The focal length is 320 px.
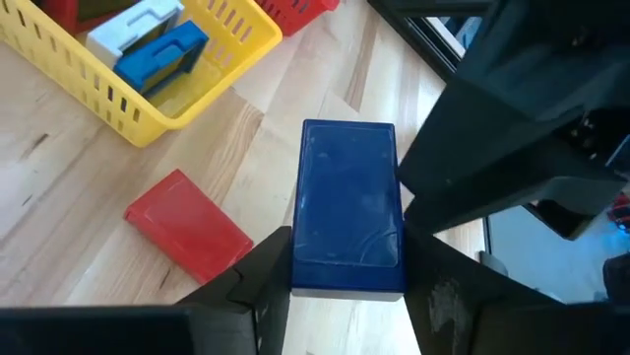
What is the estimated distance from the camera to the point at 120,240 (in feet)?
0.53

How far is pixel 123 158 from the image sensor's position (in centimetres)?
17.5

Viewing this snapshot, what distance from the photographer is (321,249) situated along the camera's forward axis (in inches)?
3.78

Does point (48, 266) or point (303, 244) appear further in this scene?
point (48, 266)

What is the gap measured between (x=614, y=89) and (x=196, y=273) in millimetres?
180

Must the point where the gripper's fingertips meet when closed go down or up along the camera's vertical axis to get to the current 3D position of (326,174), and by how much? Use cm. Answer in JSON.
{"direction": "up", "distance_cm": 2.1}

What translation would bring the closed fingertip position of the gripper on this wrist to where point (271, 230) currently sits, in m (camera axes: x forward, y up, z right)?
(0.107, -0.015, -0.041)

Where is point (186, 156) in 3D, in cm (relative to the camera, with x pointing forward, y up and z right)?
(19.9, 1.5, -8.2)

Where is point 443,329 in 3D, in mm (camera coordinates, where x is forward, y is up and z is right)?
(73, -34, 29)

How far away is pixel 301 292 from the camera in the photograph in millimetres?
96

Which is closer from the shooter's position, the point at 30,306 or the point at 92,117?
the point at 30,306

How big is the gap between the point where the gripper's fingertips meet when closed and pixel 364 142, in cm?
3.3

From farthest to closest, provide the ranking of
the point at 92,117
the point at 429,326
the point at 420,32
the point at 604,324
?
the point at 420,32 > the point at 92,117 > the point at 429,326 > the point at 604,324

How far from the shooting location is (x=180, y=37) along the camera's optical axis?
0.592ft

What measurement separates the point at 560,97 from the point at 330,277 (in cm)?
8.0

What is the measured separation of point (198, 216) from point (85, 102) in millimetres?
83

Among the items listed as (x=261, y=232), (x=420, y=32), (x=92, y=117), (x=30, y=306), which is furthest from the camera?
(x=420, y=32)

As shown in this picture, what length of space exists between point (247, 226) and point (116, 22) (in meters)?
0.13

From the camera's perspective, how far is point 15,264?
0.13 meters

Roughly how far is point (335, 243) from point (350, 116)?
24.1 cm

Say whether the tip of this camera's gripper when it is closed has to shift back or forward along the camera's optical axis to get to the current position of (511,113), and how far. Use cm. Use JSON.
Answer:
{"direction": "back", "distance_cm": 2.0}

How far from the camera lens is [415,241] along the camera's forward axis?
9.0 cm

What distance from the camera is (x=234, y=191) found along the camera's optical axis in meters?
0.21

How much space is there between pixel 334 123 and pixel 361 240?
0.151 ft

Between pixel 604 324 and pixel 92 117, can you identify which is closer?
pixel 604 324

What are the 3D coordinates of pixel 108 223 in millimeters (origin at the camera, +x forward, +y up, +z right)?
(160, -22, -105)

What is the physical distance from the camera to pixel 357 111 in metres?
0.33
